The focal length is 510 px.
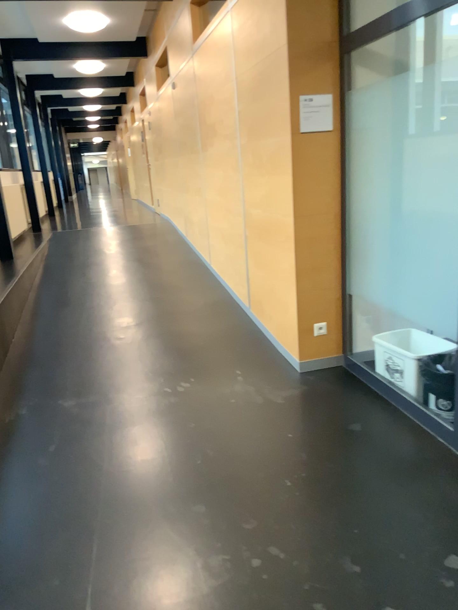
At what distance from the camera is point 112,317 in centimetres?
464

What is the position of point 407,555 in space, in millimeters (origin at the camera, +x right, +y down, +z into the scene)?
(645, 922, 1813)

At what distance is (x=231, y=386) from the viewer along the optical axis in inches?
130

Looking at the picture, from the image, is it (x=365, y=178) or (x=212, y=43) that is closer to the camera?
(x=365, y=178)

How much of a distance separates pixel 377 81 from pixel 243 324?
2168mm

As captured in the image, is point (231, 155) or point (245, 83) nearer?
point (245, 83)

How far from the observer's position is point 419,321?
2566 mm

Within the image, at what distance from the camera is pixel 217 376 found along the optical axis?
3.46m

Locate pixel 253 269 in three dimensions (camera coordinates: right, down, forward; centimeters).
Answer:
(21, -24, 422)

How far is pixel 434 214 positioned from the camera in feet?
7.77

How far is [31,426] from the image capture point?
297 cm

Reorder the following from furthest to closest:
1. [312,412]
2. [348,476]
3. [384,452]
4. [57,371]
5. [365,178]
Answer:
[57,371] → [365,178] → [312,412] → [384,452] → [348,476]

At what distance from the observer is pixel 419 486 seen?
2.18 metres

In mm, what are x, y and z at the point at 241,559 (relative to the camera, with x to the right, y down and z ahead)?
(48, 960, 1855)

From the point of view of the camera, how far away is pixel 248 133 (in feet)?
12.9

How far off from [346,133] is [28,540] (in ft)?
8.98

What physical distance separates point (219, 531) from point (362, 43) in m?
2.56

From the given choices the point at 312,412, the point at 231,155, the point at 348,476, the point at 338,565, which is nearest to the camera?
the point at 338,565

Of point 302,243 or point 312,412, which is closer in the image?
point 312,412

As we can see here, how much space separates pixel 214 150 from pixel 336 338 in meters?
2.48

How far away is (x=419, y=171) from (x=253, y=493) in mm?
1680

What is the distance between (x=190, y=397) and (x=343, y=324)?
1.14m

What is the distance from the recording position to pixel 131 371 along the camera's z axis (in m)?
3.59
